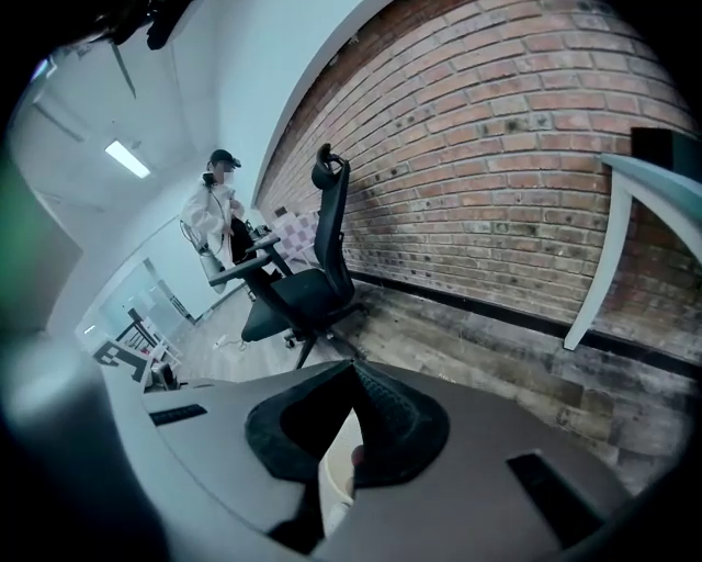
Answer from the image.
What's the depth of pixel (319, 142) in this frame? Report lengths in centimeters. About 85.2 cm from the camera.
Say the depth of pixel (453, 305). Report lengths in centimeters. About 88.7 cm from the camera.
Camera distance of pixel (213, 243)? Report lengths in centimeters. About 96.4 cm from the camera.
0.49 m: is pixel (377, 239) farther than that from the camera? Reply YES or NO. YES
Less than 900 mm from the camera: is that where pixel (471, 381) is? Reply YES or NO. YES
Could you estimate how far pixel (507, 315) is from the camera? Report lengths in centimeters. That's 63.7 cm.
